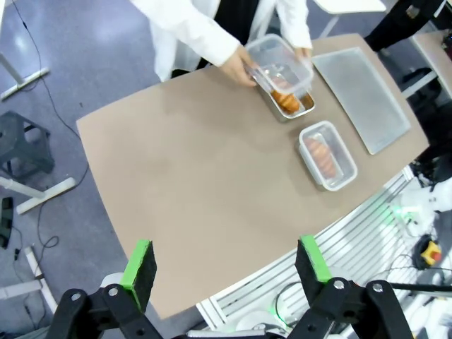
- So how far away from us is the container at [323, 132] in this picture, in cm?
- Close to 73.9 cm.
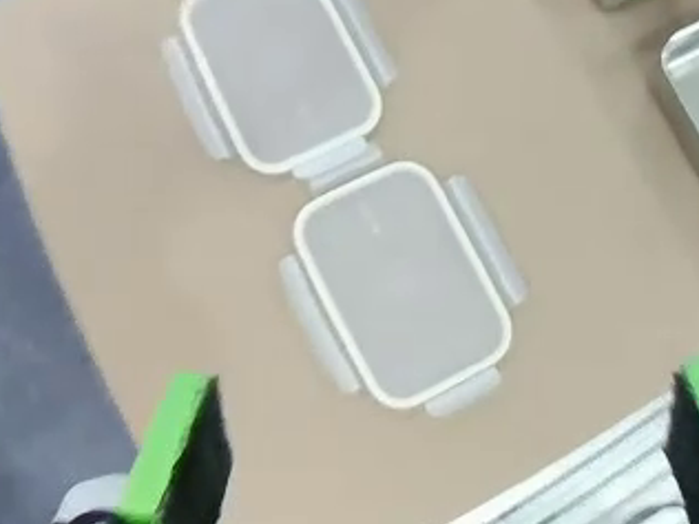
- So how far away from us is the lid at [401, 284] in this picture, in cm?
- Close to 65.6 cm.
